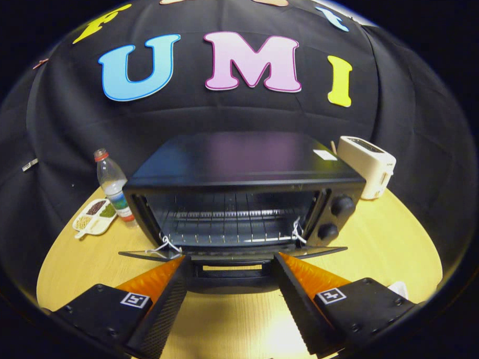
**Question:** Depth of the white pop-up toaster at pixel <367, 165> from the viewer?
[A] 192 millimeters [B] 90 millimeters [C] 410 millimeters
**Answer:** C

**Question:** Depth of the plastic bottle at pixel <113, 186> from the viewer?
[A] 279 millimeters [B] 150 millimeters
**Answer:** A

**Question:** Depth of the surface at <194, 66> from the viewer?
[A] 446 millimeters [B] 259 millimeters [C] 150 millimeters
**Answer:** A

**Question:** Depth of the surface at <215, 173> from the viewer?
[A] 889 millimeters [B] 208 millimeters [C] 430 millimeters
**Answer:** B

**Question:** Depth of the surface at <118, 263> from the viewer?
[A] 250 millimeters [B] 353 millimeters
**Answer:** A

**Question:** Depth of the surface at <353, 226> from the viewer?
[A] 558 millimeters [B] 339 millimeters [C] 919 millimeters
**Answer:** B

